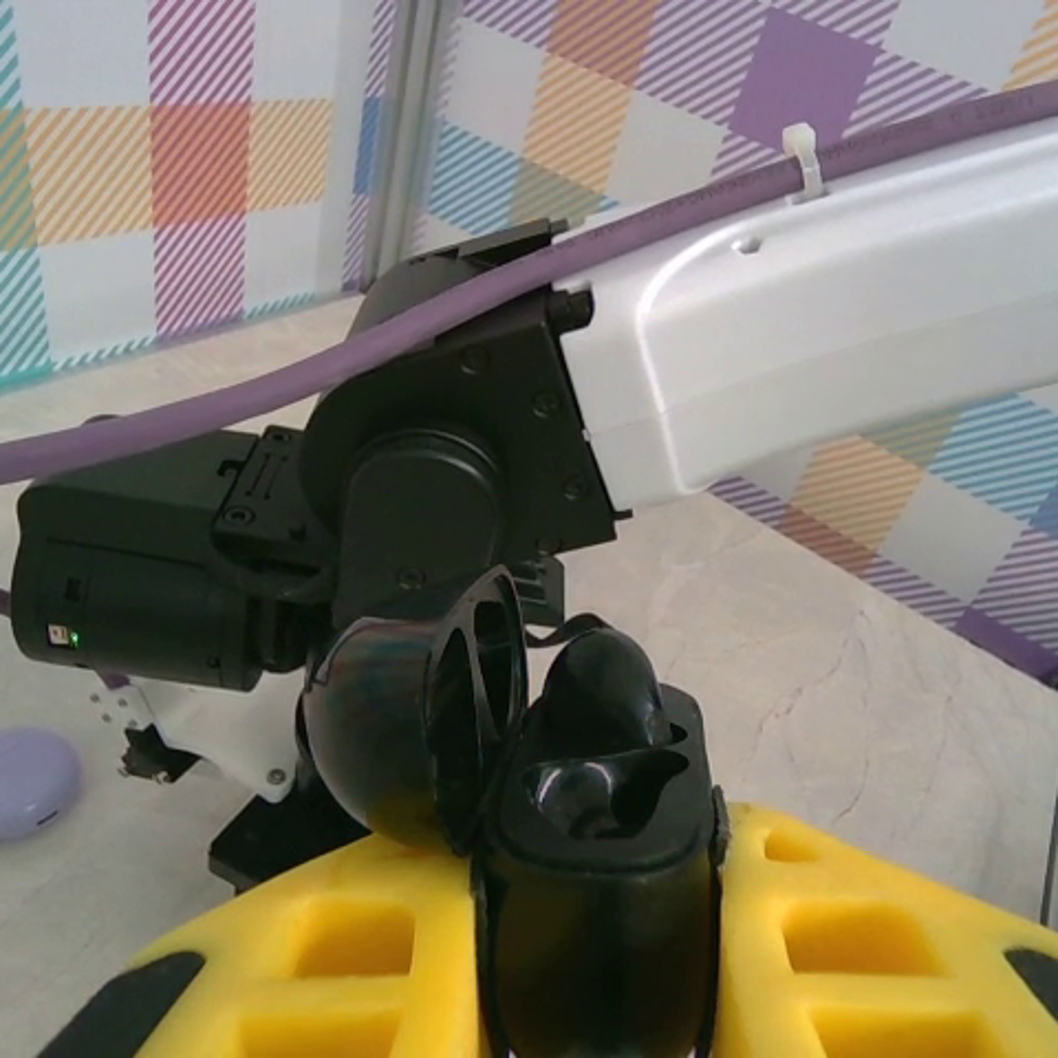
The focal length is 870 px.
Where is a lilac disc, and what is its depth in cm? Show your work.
Location: (7, 783)
Opposite edges: (9, 728), (9, 840)
Size in pixels = 840 − 728 = 112 px
True size ≈ 4.9 cm
Distance from the camera = focal length × true size ÷ size in pixels = 870 × 4.9 ÷ 112 = 38.1 cm
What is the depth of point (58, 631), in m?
0.218
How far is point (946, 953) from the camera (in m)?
0.060
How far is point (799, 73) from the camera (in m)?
0.639
